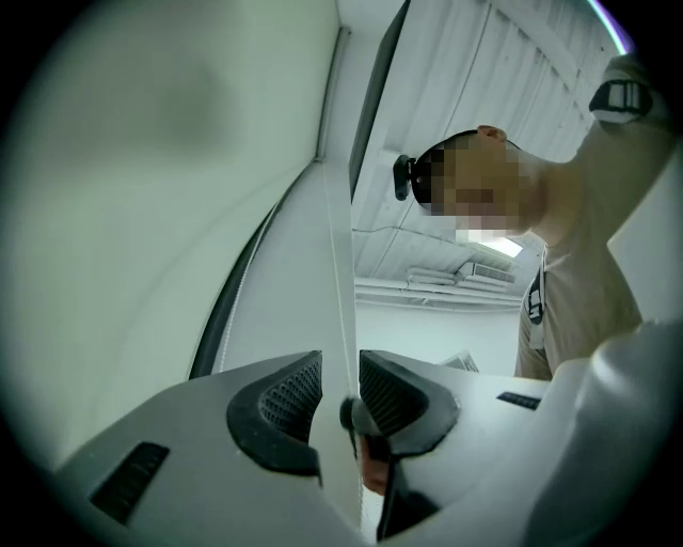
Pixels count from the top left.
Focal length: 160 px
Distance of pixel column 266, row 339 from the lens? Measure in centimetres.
24.8 centimetres
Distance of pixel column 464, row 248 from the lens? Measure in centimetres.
189.2 centimetres
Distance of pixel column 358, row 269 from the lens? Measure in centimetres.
228.4 centimetres
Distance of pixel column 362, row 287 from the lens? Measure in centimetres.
189.2 centimetres
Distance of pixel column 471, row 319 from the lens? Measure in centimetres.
245.0 centimetres
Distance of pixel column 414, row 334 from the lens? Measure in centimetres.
207.4 centimetres
